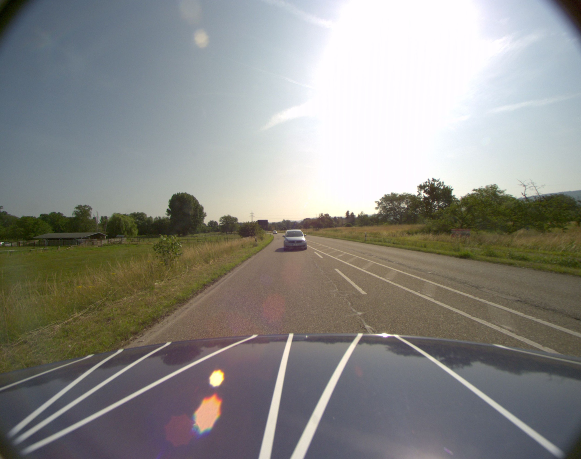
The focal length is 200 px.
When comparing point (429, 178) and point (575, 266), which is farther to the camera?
point (429, 178)

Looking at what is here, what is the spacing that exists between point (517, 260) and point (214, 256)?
48.4ft

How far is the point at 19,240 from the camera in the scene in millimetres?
64620

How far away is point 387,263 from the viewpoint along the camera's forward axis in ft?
29.8

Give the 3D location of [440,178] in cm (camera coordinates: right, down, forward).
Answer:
(2728, -971, 3730)

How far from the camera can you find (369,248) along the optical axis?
15.3 m

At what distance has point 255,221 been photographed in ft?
122

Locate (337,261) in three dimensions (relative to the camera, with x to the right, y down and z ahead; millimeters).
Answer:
(2247, 1460, 10016)

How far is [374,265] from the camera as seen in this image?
8557mm

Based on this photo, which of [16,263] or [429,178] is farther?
[429,178]

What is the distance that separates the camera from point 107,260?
26171mm

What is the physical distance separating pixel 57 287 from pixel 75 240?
210 feet

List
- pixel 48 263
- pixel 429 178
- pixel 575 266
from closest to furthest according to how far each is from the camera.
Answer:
pixel 575 266
pixel 48 263
pixel 429 178

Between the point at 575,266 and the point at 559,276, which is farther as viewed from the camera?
the point at 575,266

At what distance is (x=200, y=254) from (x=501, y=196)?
2059 inches

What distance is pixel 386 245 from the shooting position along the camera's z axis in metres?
16.0

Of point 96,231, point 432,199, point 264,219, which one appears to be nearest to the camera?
point 432,199

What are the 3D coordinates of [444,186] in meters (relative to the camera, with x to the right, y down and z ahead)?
(29.03, -8.54, 38.71)

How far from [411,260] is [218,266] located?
9.27 m

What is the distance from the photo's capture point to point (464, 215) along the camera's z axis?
22667 mm

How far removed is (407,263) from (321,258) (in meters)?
4.04

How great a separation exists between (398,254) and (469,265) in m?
3.72

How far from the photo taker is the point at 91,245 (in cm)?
5570
